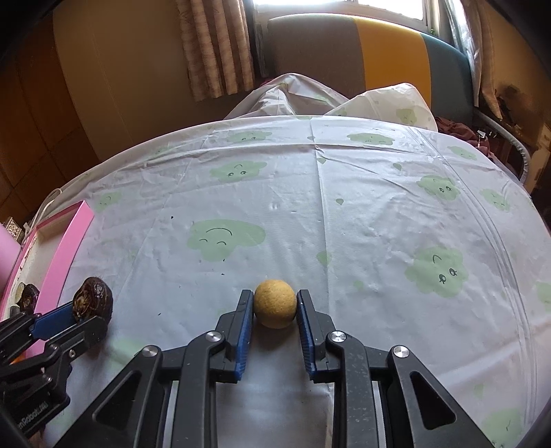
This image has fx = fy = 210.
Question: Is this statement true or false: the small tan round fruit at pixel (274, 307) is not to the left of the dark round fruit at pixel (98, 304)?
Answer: True

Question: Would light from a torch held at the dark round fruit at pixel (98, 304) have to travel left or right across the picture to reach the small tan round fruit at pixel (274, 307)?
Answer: Right

